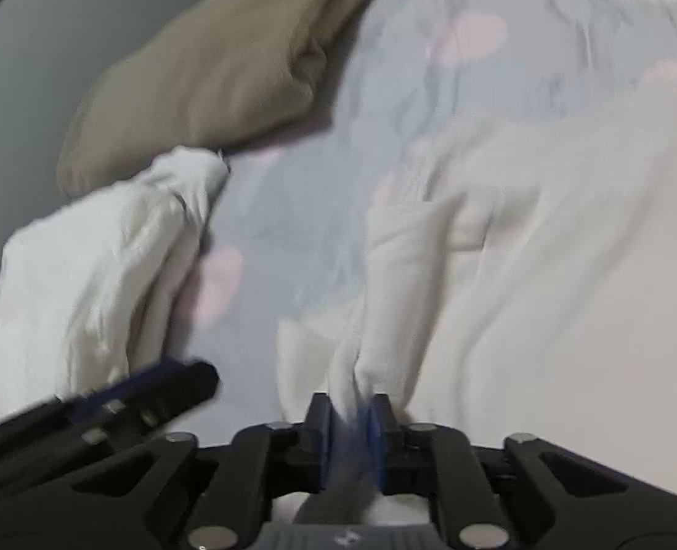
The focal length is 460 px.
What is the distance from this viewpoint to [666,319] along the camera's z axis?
0.138 metres

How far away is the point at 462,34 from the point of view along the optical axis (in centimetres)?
32.5

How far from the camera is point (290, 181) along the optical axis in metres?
0.359

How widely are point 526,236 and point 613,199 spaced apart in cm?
4.2

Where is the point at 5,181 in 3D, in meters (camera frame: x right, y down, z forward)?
(-1.106, -0.322, 1.218)

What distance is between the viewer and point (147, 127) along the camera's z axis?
17.57 inches

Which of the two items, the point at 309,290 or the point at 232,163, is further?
the point at 232,163

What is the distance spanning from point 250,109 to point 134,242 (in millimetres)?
141

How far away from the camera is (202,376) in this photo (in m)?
0.176

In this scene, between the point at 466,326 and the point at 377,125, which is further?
the point at 377,125

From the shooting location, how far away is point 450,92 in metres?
0.303

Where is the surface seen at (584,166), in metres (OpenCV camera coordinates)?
(0.113, -0.051, 0.188)

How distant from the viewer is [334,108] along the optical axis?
37.2 centimetres

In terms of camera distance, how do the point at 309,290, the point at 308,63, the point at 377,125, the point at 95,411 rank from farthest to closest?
the point at 308,63, the point at 377,125, the point at 309,290, the point at 95,411

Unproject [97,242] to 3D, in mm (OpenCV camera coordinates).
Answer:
(-197, -28, 340)

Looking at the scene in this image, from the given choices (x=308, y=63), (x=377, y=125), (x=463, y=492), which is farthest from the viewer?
(x=308, y=63)

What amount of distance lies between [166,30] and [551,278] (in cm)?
60.5

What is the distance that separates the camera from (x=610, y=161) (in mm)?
191

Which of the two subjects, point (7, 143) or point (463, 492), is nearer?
point (463, 492)

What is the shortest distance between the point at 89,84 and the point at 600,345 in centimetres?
175.7

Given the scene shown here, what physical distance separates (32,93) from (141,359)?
144.3 cm

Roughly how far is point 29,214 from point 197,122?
1.288m

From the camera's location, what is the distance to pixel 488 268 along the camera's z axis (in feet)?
0.613
